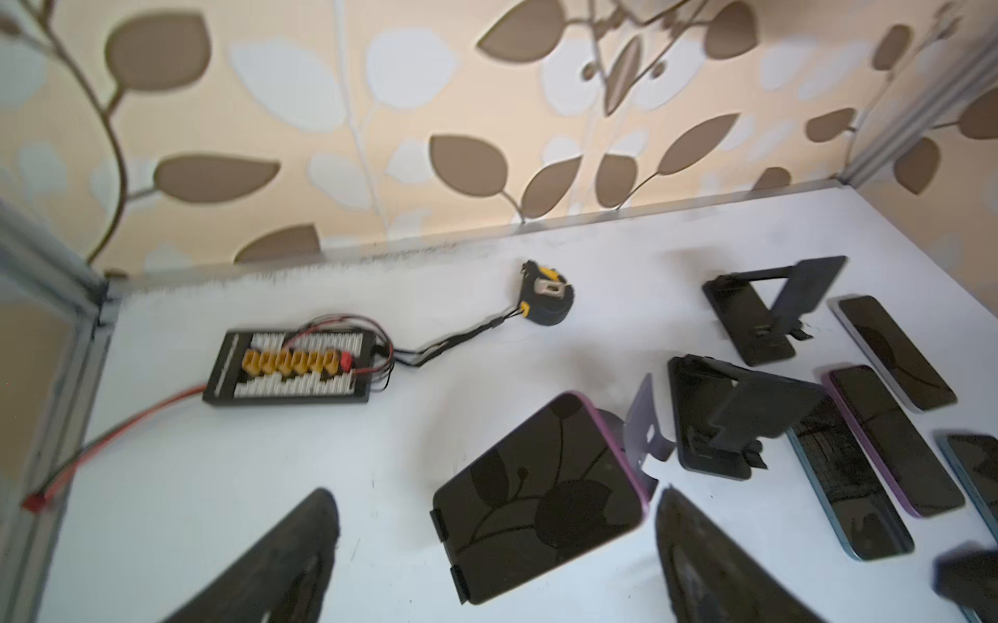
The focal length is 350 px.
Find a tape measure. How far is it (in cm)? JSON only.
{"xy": [546, 290], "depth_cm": 39.2}
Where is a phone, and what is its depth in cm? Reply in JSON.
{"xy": [549, 496], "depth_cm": 19.6}
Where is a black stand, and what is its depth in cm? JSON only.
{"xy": [733, 405], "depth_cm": 30.0}
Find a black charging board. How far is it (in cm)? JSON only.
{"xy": [237, 388], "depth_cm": 31.3}
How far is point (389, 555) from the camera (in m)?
0.279
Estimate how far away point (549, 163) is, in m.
0.447
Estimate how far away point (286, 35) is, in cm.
27.0
